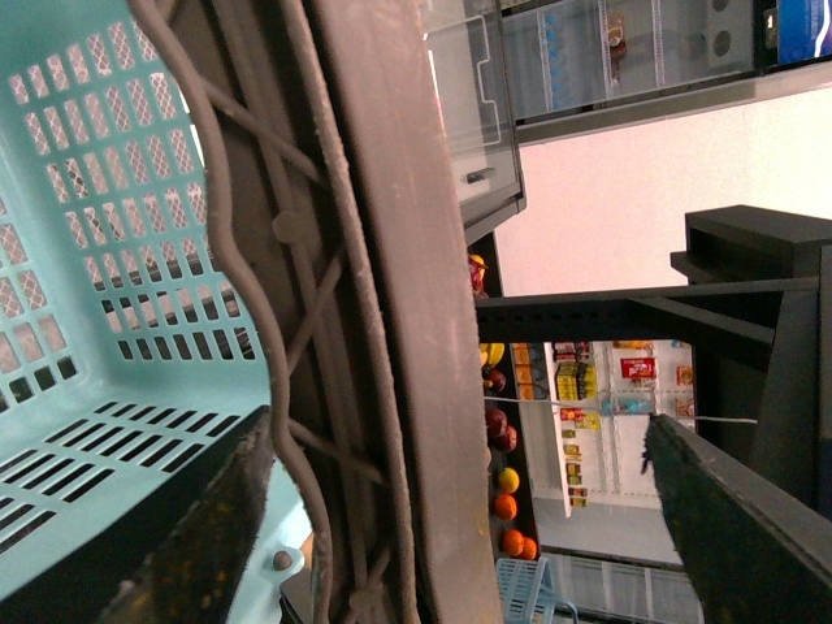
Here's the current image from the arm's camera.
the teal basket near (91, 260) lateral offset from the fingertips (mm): 204 to the left
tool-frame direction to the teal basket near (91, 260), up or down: down
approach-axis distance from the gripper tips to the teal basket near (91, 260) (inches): 8
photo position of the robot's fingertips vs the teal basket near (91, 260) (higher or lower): lower
